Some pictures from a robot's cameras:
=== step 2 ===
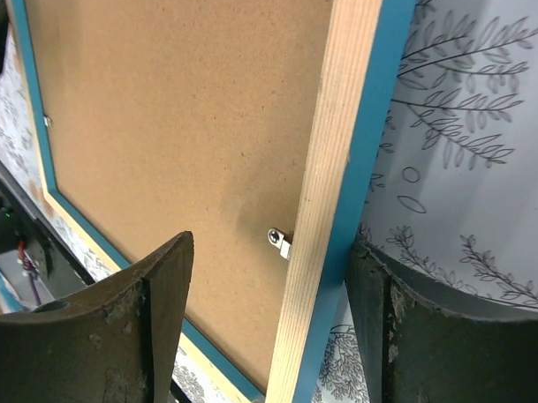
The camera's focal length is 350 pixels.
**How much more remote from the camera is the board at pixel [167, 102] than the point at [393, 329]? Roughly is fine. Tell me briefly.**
Roughly 11 centimeters.

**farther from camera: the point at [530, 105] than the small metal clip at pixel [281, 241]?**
no

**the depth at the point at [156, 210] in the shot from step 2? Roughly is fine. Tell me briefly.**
I'd say 24 centimeters.

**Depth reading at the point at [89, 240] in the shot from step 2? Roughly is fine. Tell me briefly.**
The camera is 33 centimeters from the point at [89, 240] in the shot from step 2.

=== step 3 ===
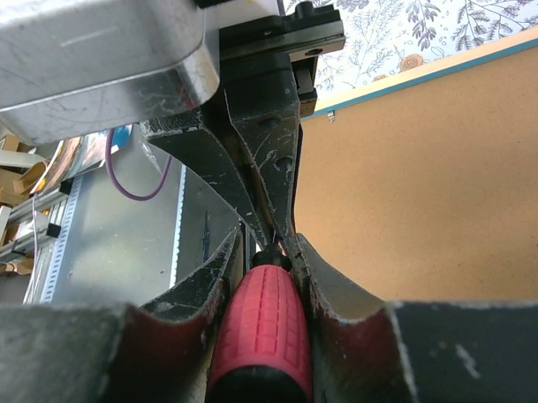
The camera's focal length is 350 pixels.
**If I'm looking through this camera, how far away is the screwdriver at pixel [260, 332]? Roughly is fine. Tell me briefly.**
8 centimeters, roughly.

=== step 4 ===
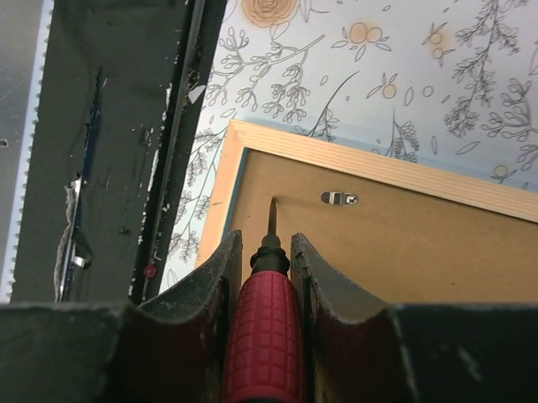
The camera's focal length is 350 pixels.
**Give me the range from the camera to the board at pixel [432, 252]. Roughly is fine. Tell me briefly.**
21 centimeters.

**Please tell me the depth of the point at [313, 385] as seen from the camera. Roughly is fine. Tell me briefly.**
I'd say 8 centimeters.

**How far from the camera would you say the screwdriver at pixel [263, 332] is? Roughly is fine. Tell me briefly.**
It's 9 centimeters away.

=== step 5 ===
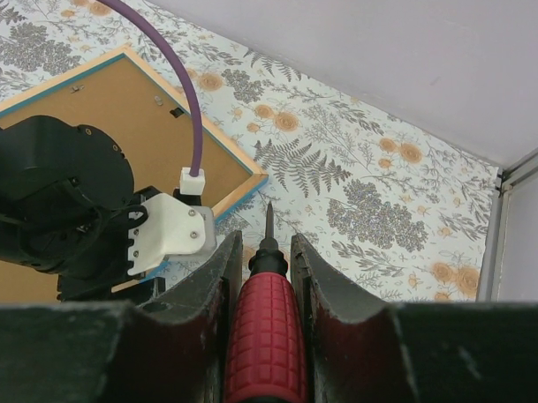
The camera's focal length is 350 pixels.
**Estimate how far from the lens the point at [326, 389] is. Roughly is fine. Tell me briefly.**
Roughly 7 centimeters from the viewpoint.

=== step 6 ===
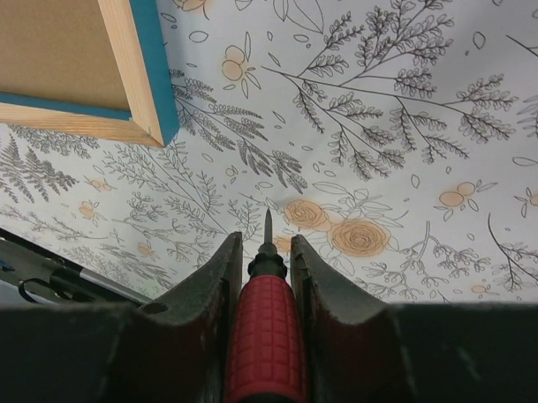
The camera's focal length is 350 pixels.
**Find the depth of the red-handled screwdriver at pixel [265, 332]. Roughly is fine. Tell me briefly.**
It's about 9 centimeters away.

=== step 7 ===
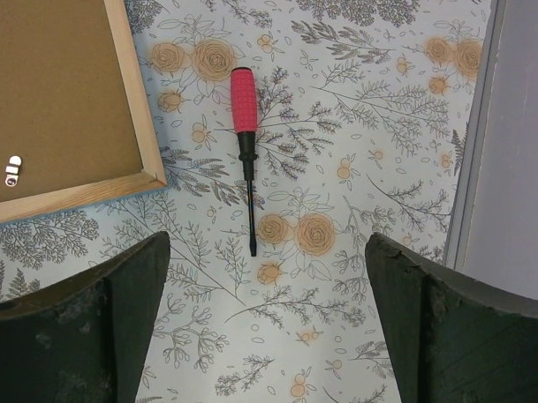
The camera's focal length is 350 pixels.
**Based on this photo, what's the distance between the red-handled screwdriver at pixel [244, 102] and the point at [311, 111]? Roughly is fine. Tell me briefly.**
Around 7 centimeters.

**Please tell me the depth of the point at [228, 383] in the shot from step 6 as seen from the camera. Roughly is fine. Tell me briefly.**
Looks like 8 centimeters.

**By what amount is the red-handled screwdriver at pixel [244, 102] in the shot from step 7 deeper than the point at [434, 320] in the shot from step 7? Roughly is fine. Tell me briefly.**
It's 20 centimeters deeper.

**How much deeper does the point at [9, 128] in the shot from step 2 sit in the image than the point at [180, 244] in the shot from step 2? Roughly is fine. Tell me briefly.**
Around 31 centimeters, I think.

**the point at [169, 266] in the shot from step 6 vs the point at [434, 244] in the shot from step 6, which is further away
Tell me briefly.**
The point at [169, 266] in the shot from step 6 is the farther one.

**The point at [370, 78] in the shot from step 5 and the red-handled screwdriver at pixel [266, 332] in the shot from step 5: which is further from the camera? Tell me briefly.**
The point at [370, 78] in the shot from step 5 is deeper.

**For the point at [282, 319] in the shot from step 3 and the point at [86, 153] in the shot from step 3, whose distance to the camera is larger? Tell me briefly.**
the point at [86, 153] in the shot from step 3

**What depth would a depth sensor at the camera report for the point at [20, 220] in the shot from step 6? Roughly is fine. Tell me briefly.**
The depth is 32 centimeters.

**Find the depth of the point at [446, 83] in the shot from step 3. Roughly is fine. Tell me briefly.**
It's about 37 centimeters away.

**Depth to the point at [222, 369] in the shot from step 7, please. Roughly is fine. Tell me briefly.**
29 centimeters from the camera.

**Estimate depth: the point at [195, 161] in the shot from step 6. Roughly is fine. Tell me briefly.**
Looks like 22 centimeters.

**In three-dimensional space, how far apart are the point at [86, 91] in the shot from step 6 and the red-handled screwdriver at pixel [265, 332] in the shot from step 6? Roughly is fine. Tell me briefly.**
It comes to 16 centimeters.

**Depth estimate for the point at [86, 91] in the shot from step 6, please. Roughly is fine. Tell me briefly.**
I'd estimate 18 centimeters.

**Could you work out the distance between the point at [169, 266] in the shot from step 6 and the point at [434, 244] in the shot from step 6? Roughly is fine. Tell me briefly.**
It's about 23 centimeters.

